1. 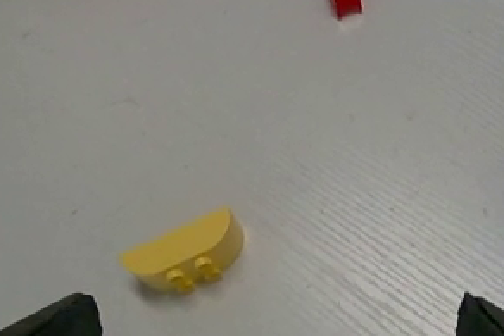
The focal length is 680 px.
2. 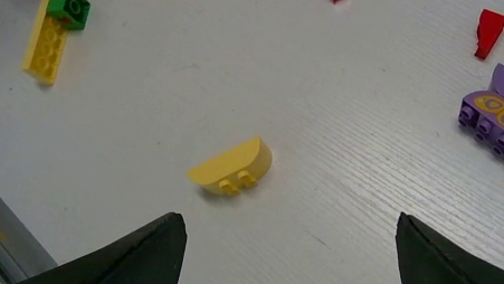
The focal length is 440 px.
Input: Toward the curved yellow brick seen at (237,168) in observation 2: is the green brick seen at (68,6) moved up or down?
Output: Down
